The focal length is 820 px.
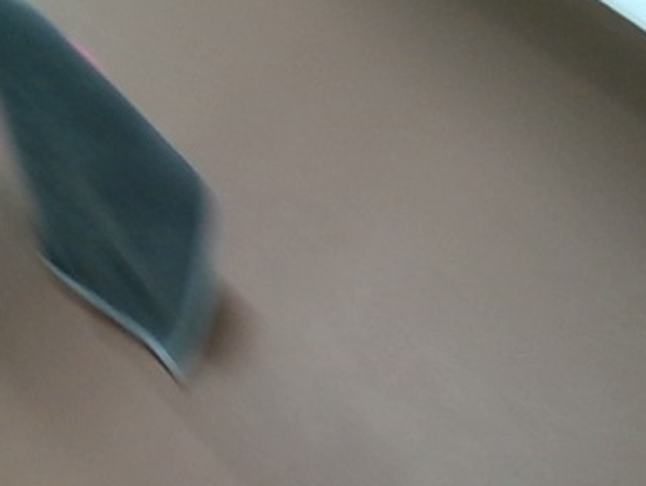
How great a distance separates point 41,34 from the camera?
1.440 ft

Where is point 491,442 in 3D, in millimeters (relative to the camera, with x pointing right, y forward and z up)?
(108, 538, -130)

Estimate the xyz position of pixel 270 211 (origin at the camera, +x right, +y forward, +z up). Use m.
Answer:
(-0.041, 0.628, 0.023)

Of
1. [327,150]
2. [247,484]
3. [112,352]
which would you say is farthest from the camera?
[327,150]

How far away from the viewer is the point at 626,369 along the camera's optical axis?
0.551 meters

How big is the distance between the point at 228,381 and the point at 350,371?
87 mm

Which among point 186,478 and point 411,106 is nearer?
point 186,478

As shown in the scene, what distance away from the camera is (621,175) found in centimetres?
60.9

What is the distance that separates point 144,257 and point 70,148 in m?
0.094

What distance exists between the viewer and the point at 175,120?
2.210ft

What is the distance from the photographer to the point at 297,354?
0.577 meters

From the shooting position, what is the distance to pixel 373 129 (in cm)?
64.8

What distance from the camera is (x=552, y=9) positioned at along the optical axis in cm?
67.5

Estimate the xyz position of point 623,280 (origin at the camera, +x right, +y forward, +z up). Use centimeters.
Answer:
(19.8, 57.6, -2.7)

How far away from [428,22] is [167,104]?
8.57 inches

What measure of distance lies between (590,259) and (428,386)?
0.460 feet

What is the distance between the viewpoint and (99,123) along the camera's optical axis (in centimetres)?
48.5

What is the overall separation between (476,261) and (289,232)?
136 mm

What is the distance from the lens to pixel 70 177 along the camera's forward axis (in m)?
0.518

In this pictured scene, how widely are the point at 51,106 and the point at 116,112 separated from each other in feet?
0.128

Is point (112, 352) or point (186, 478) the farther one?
point (112, 352)

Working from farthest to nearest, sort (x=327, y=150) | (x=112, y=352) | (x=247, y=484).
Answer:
(x=327, y=150), (x=112, y=352), (x=247, y=484)
